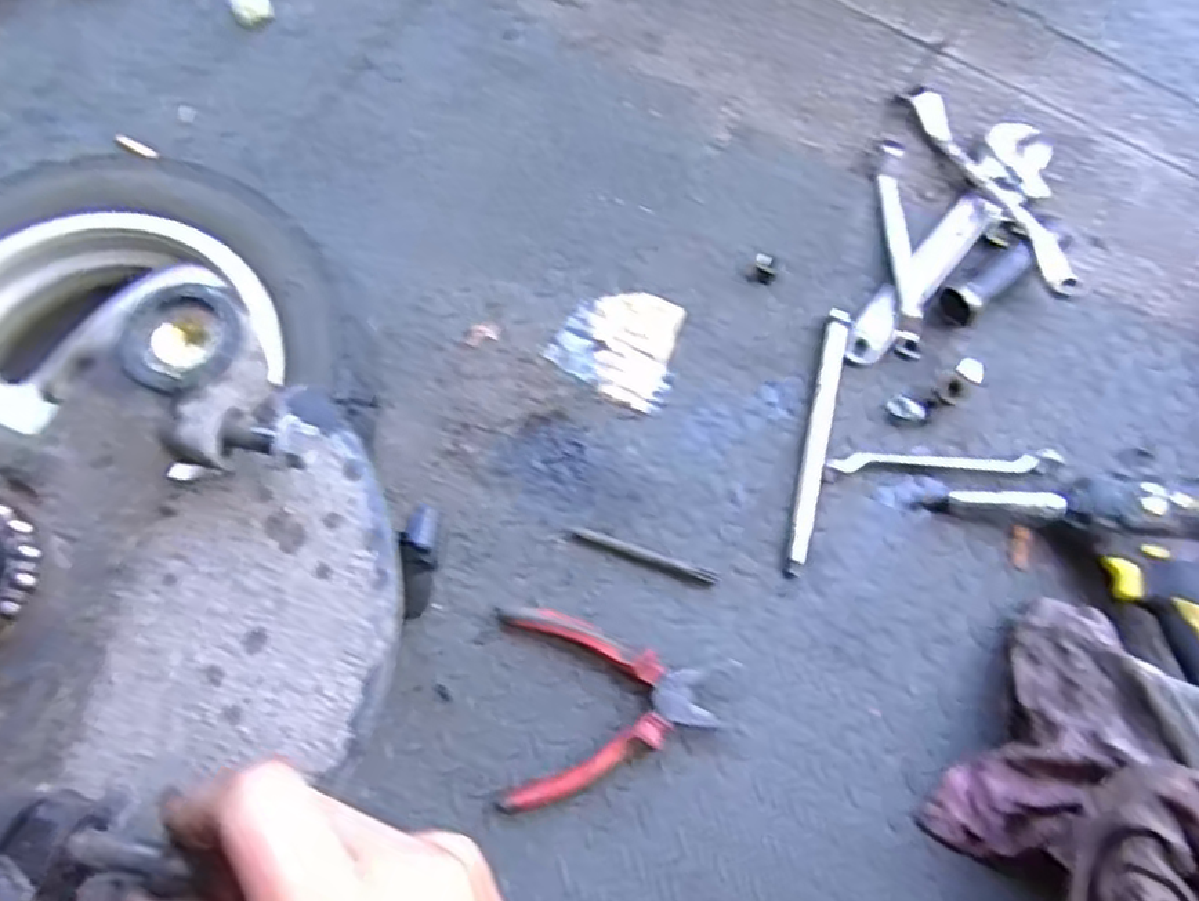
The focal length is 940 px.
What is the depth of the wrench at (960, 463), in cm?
76.7
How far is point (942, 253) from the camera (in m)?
0.820
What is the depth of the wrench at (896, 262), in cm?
83.0
